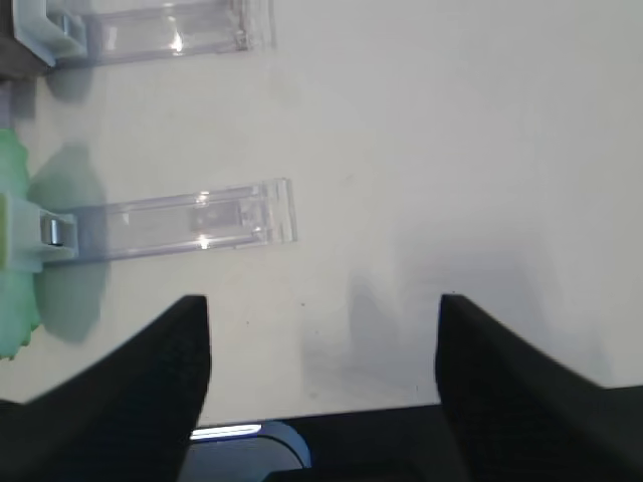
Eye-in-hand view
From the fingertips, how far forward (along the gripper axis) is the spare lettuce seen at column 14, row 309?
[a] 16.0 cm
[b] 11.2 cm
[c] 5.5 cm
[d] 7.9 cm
[b] 11.2 cm
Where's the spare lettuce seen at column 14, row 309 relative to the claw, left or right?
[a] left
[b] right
[a] left
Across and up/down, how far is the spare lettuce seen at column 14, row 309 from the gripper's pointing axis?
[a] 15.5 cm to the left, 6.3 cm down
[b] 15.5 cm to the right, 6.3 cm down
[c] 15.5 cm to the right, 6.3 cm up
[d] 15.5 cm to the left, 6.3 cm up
[a] 15.5 cm to the left, 6.3 cm down
